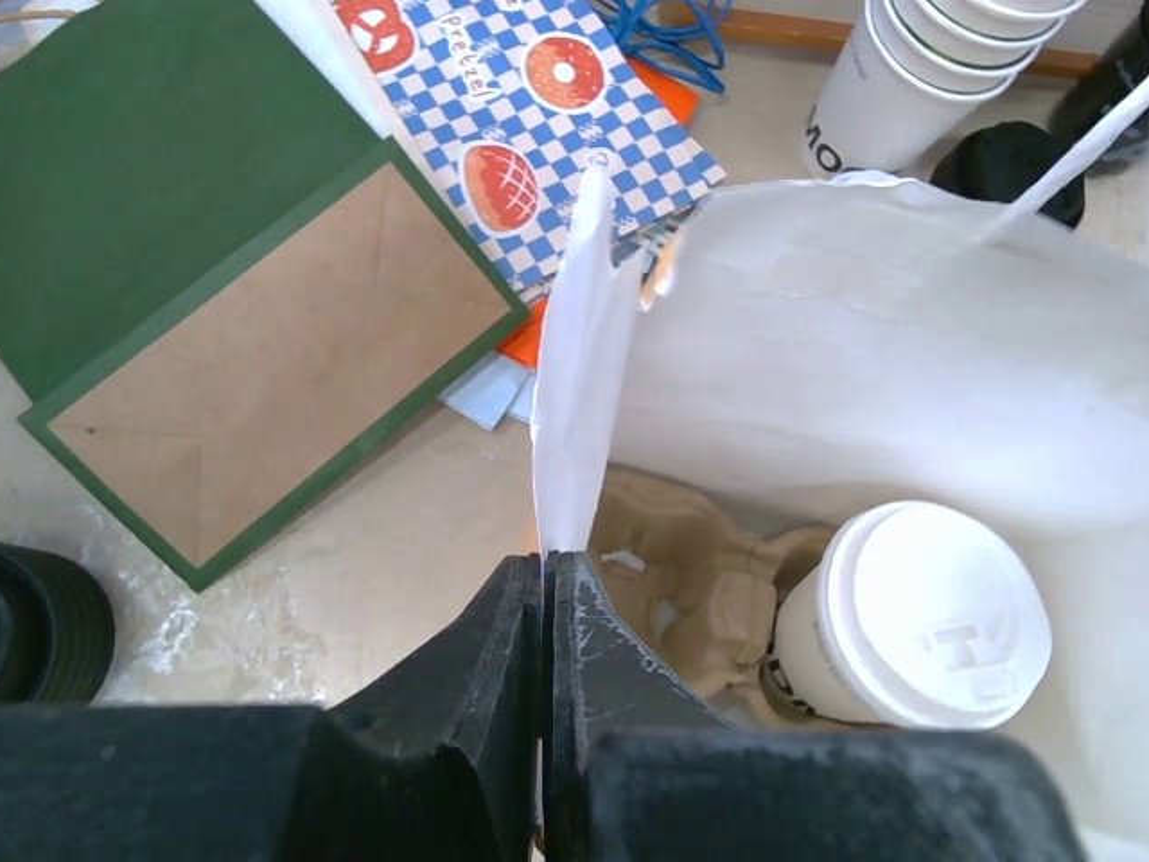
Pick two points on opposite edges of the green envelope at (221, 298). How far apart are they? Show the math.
Real size: about 26.8 cm
Opposite edges: (24, 58), (356, 462)
Size in pixels = sqrt((356 - 24)^2 + (462 - 58)^2) = 523 px
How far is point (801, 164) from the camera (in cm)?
48.2
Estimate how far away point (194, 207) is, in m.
0.38
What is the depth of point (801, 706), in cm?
29.4
